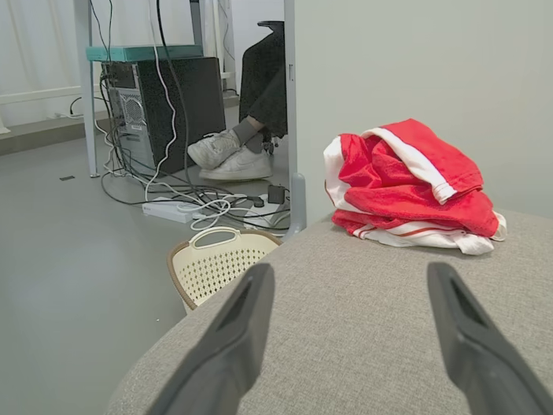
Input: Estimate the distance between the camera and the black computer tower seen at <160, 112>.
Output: The black computer tower seen at <160, 112> sits about 176.4cm away.
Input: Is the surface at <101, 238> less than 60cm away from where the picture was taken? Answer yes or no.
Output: no
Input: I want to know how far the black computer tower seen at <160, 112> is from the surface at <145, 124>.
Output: I get 8.0cm.
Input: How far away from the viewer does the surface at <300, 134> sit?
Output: Estimated at 99.2cm.
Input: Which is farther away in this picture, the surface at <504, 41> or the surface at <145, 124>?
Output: My answer is the surface at <145, 124>.
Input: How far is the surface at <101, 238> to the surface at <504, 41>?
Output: My estimate is 127.4cm.
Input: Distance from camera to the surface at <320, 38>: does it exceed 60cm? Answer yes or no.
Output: yes
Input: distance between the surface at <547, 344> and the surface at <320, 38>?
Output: I get 77.7cm.
